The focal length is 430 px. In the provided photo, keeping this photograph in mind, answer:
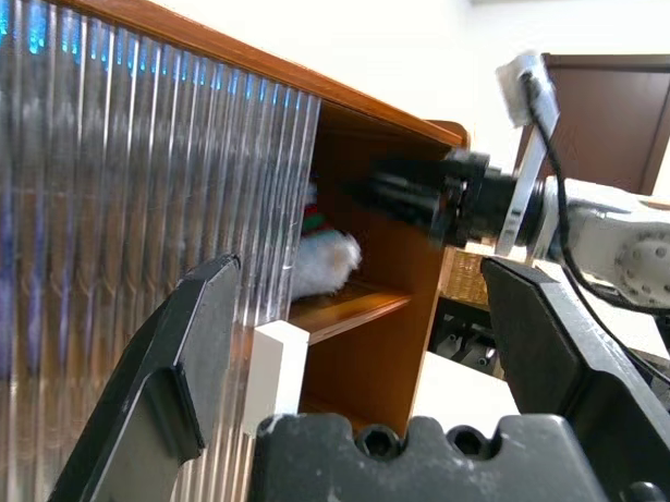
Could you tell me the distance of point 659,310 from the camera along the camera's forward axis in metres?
0.264

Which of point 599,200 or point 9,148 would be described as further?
point 599,200

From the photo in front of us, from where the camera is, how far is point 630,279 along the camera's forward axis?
0.271 metres

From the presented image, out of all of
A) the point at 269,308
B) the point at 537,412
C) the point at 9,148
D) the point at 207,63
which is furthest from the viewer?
the point at 269,308

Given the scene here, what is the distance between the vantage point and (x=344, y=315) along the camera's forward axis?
0.333m

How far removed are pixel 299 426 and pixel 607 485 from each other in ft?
0.173

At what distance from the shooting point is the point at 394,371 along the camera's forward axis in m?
0.445

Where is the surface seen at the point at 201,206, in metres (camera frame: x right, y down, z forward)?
(-0.063, -0.021, 0.203)

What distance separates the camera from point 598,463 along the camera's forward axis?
0.073 metres

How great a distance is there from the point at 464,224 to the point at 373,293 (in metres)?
0.108

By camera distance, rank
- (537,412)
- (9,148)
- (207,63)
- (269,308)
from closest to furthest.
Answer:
(537,412) → (9,148) → (207,63) → (269,308)

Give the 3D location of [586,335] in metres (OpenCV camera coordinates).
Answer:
(0.045, 0.015, 0.077)

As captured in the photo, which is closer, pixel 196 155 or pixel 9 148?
pixel 9 148

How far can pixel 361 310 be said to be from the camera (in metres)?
0.341

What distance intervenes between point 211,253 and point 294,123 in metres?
0.085

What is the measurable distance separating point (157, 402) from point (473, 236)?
30.8 centimetres

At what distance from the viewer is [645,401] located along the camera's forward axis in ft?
0.220

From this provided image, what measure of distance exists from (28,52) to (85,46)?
0.74 inches

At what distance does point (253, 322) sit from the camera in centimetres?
23.9

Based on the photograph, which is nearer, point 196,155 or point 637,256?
point 196,155

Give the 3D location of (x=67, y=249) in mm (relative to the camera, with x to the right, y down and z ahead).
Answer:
(-101, 0, 161)

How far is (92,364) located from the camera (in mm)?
178
